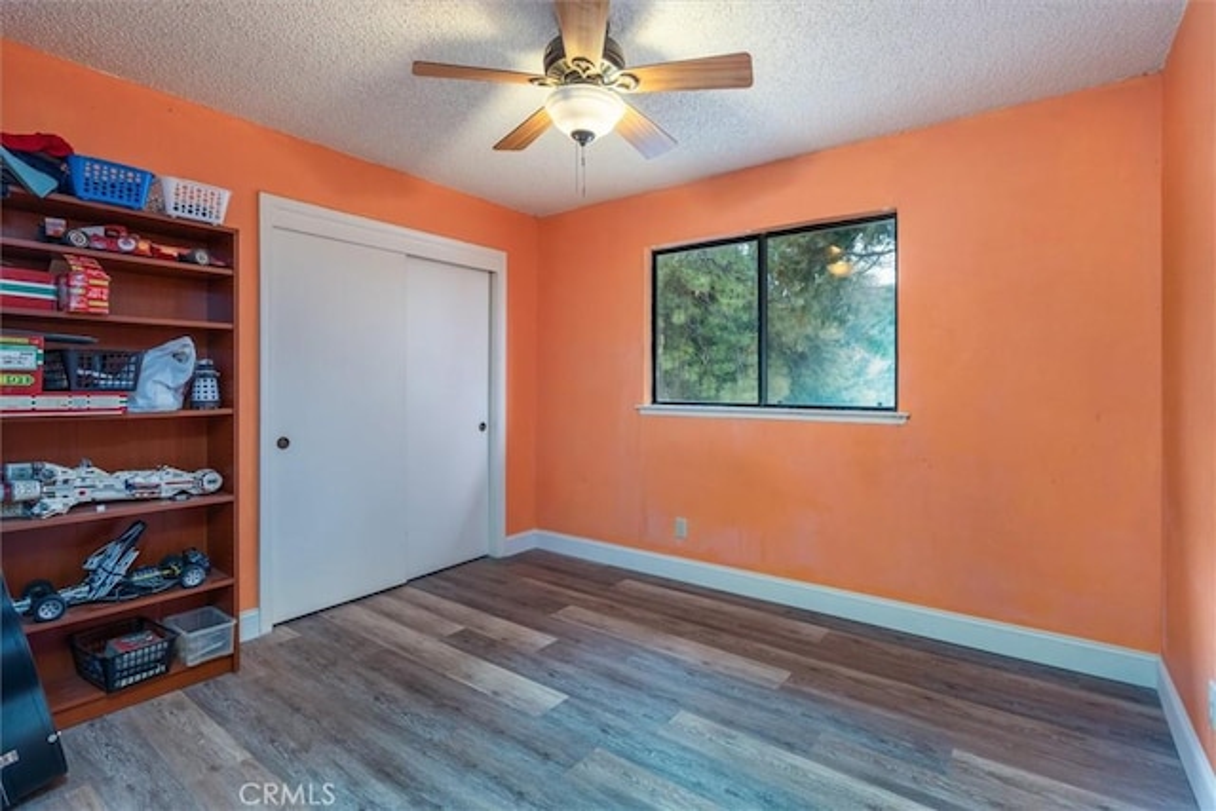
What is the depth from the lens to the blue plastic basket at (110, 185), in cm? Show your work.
Opposite edges: (67, 174), (150, 190)
True size across the view ~ 31.1 cm
Size in the image = sqrt((150 - 67)**2 + (190 - 174)**2) = 85 px
Focal length ~ 570 px
Distance = focal length * true size / size in the image = 570 * 31.1 / 85 = 208.6 cm
